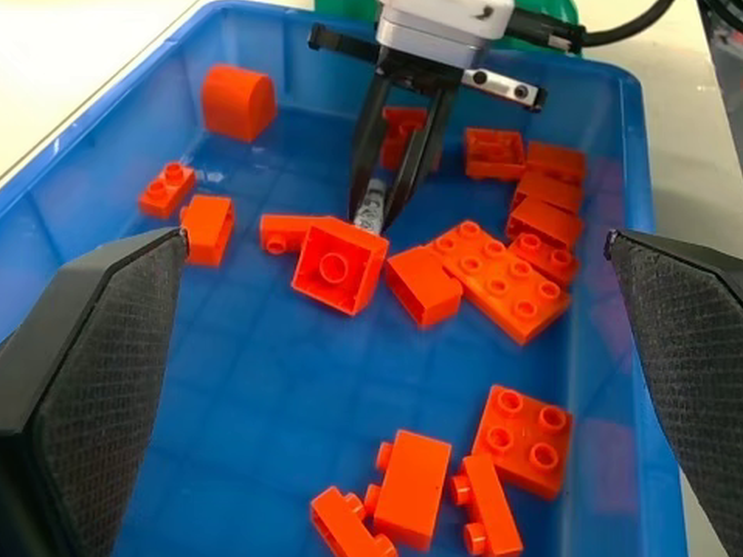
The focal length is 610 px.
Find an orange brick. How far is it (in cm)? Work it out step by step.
Position in the image: (402, 506)
Edges: (392, 538), (424, 436)
Span in the image = √((424 - 392)² + (538 - 436)²) = 107 px
Real span ≈ 3.2 cm
Depth = focal length · real span / span in the image = 610 · 3.2 / 107 = 18.2 cm
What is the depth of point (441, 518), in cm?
19.5
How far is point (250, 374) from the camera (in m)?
0.23
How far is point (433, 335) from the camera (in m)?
0.25
